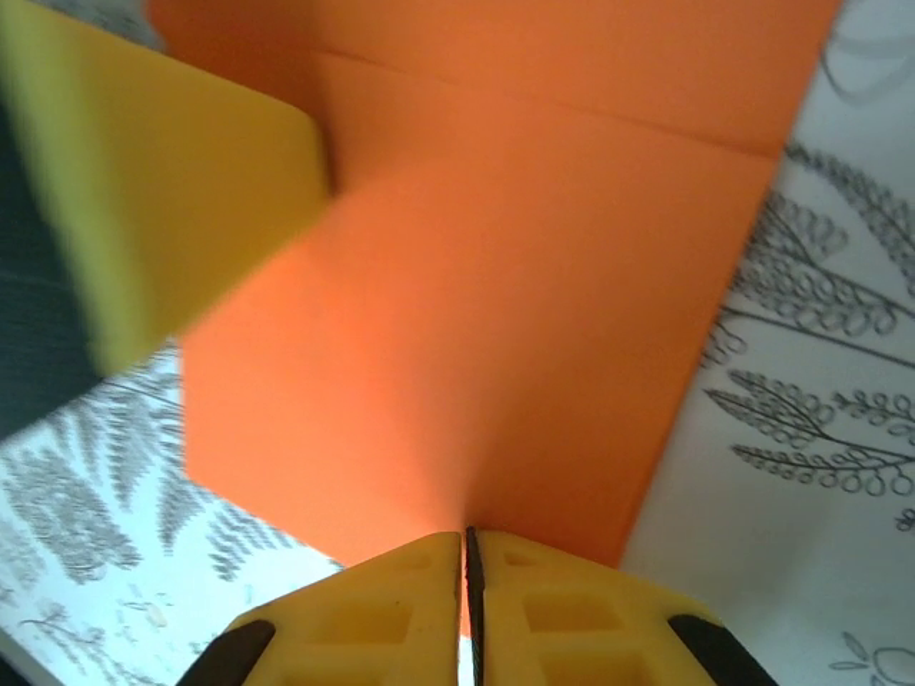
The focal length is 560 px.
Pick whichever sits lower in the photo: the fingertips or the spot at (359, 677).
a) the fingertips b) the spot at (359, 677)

b

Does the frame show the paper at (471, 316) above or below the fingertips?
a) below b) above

b

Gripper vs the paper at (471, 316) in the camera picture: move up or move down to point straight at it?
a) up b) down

a

